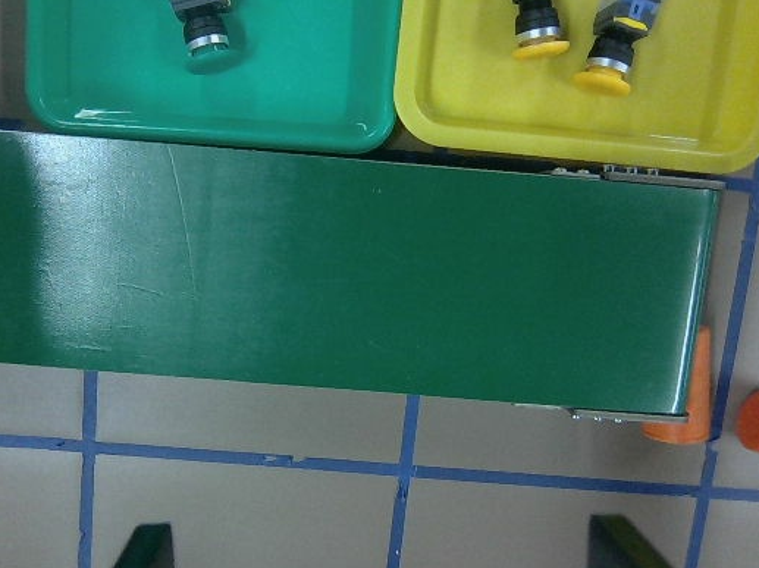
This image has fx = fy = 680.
Input: how far is the green tray at <311, 21> off the gripper centerline, left or right?
Output: 2.3 cm to the left
Input: Please tell me if, in the camera image, the end effector must shift up or down to be aimed at the green tray at <311, 21>.
Output: Up
Input: The green tray at <311, 21>: how far in front of the fingers, along the direction the hand points?
Output: Approx. 34.9 cm
